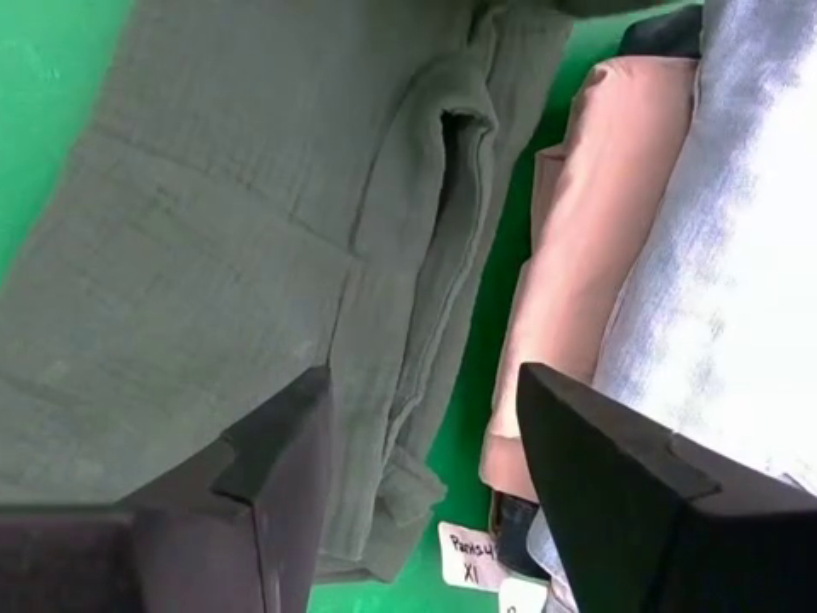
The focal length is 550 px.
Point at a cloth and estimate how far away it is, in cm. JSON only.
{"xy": [601, 176], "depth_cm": 28.7}
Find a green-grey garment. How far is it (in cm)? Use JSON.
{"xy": [257, 246], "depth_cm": 25.7}
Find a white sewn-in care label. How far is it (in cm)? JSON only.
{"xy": [474, 571], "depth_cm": 32.0}
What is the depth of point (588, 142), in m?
0.289
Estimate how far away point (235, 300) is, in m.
0.255
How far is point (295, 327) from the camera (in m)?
0.266
